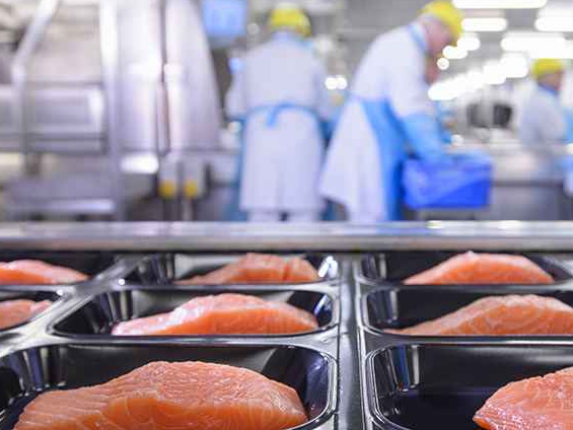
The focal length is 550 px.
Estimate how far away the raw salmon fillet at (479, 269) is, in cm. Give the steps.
Edges: (403, 281), (554, 280)
Actual size ≈ 35.6 cm
Apparent size = sqrt((554 - 403)^2 + (281 - 280)^2) = 151 px
Depth = focal length * actual size / apparent size = 550 * 35.6 / 151 = 129.7 cm
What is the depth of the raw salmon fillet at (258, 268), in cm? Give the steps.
Edges: (178, 281), (321, 279)
Actual size ≈ 34.8 cm
Apparent size = sqrt((321 - 178)^2 + (281 - 279)^2) = 143 px
Depth = focal length * actual size / apparent size = 550 * 34.8 / 143 = 133.8 cm
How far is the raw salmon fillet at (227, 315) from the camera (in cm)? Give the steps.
Edges: (116, 325), (318, 324)
Actual size ≈ 39.0 cm
Apparent size = sqrt((318 - 116)^2 + (325 - 324)^2) = 202 px
Depth = focal length * actual size / apparent size = 550 * 39.0 / 202 = 106.2 cm
